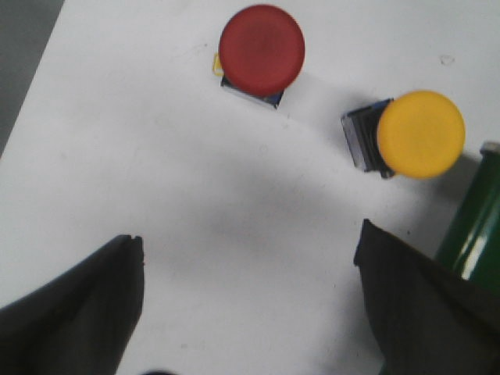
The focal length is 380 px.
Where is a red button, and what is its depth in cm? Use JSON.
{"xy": [262, 48], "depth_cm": 17.1}
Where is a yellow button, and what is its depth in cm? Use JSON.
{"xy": [419, 133], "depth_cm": 17.2}
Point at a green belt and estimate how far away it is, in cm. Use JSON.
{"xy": [476, 226], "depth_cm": 18.2}
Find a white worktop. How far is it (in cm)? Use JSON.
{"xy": [196, 196], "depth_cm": 24.9}
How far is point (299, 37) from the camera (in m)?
0.172
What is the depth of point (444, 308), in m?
0.079
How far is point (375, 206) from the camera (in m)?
0.250
